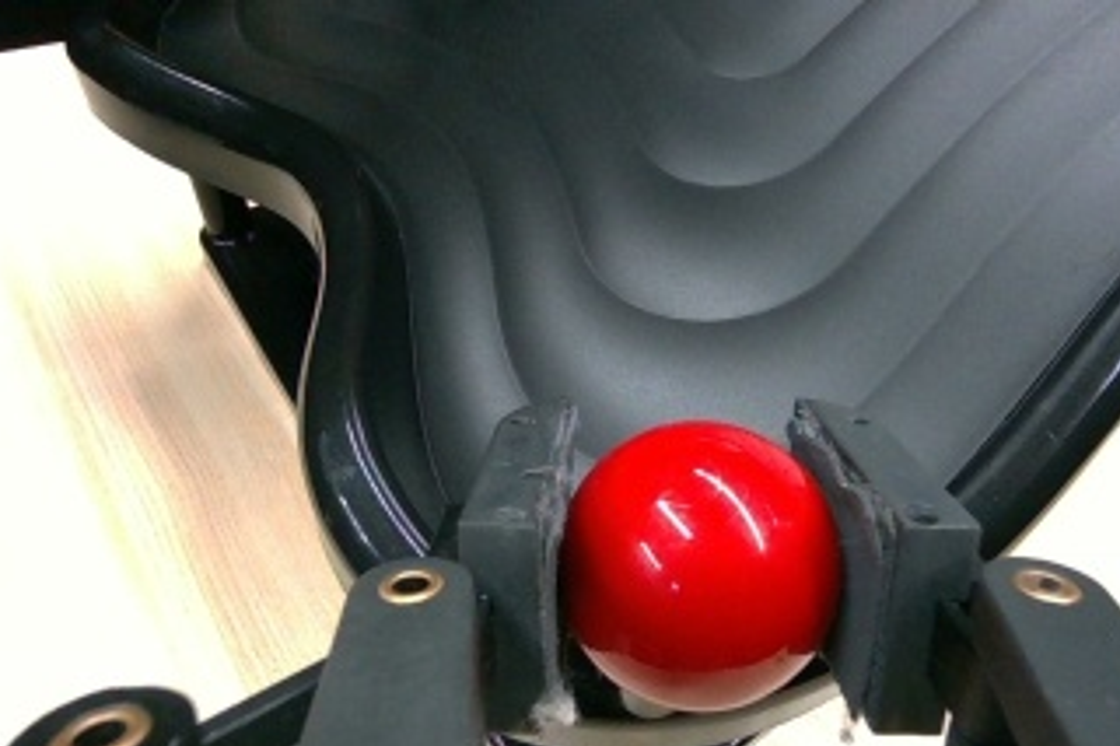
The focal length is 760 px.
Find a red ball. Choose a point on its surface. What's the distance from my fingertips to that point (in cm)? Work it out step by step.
Where the fingertips would meet: pixel (675, 463), depth ≈ 11.2 cm
Red ball: pixel (701, 569), depth ≈ 7.9 cm
Ahead = object depth - fingertip depth = 7.9 - 11.2 = -3.3 cm
Right of the fingertips ≈ 0.0 cm
Down from the fingertips ≈ 0.9 cm
Total distance = √(ahead² + right² + down²) = √((-3.3)² + 0.0² + 0.9²) = 3.4 cm
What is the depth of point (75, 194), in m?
0.32
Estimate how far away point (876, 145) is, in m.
0.15
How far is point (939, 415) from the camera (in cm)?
12.1
